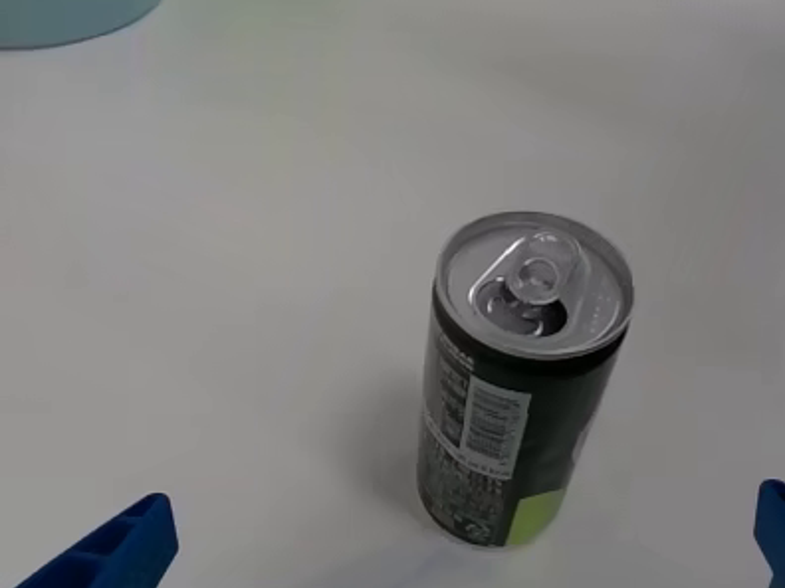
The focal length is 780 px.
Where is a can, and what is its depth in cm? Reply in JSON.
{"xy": [520, 377], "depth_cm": 19.1}
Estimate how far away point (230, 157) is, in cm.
39.1
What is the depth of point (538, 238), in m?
0.212
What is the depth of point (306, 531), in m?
0.256
